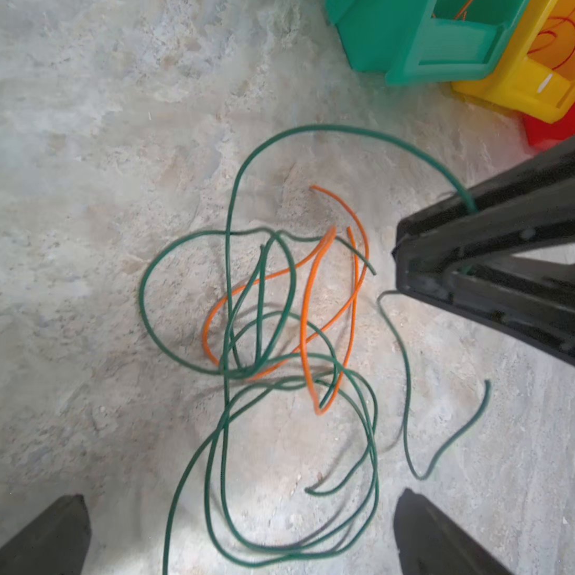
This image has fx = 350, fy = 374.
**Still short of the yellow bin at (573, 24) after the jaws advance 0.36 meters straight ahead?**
no

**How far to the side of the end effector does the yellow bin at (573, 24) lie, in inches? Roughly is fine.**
Best guess: 10 inches to the right.

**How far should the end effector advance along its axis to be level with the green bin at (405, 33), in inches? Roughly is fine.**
About 6 inches, forward only.

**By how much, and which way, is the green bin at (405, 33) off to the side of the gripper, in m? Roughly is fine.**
Looks like 0.08 meters to the right.

